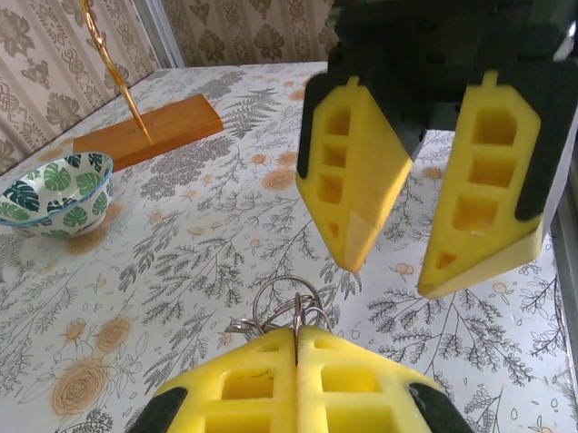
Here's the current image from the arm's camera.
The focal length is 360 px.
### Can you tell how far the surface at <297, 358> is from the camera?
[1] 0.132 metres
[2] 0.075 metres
[2]

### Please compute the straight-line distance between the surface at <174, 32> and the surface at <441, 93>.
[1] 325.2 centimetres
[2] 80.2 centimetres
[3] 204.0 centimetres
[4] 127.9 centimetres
[2]

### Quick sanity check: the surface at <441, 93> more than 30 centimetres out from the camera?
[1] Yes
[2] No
[2]

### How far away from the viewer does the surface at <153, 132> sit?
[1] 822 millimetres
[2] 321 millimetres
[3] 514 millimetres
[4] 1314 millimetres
[3]

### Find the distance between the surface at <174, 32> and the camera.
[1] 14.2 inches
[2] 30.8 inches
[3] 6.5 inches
[2]

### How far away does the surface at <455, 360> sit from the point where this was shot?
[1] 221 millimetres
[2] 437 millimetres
[1]

